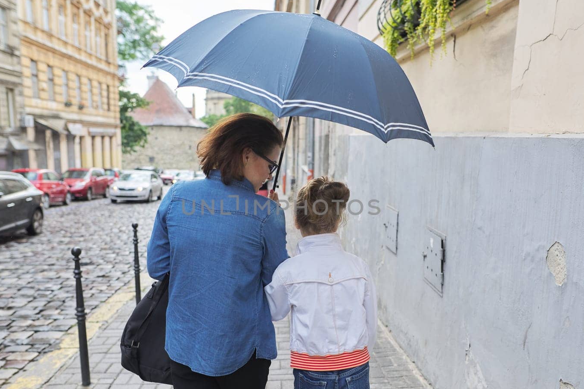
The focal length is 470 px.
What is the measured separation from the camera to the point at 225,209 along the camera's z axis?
192 cm

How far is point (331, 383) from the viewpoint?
2220 millimetres

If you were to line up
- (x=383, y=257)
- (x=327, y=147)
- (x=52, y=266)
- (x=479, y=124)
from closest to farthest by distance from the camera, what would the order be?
1. (x=479, y=124)
2. (x=383, y=257)
3. (x=52, y=266)
4. (x=327, y=147)

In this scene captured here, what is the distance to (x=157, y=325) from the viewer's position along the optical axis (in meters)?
2.26

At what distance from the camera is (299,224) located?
2337mm

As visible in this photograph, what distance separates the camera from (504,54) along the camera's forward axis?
10.3ft

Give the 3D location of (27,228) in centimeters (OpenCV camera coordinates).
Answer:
(-649, 84, 1129)

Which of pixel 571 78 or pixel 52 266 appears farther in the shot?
pixel 52 266

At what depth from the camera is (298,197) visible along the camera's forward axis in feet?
7.98

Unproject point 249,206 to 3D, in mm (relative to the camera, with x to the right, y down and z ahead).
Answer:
(-178, 50, 1935)

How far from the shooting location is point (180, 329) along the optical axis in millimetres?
2035

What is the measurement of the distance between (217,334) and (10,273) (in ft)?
23.4

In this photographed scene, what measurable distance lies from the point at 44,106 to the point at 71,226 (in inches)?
693

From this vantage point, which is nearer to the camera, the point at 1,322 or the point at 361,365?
the point at 361,365

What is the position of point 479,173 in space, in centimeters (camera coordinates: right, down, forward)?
(122, -13, 308)

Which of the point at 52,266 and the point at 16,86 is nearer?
the point at 52,266

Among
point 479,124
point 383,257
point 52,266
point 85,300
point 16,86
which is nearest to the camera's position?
point 479,124

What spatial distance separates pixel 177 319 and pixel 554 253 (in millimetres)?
1825

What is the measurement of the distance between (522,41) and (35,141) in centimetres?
2856

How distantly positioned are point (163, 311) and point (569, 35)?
2404 mm

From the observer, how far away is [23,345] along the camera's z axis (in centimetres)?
474

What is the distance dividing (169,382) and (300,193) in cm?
112

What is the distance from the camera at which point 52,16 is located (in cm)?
2888
